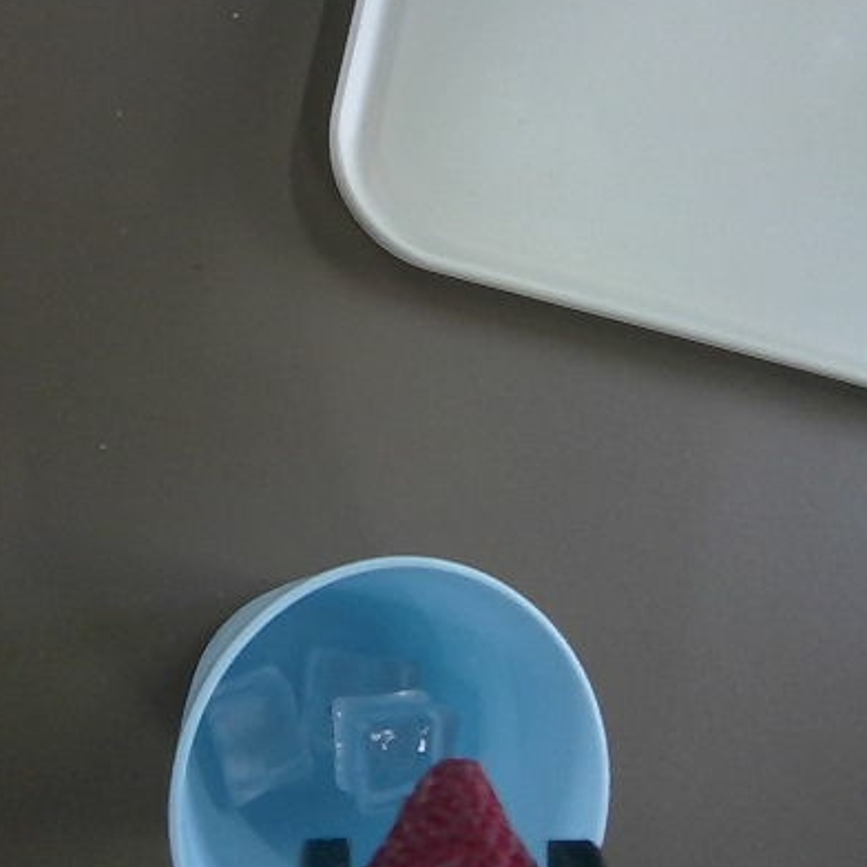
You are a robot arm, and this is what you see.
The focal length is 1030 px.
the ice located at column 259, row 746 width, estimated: 0.8 inches
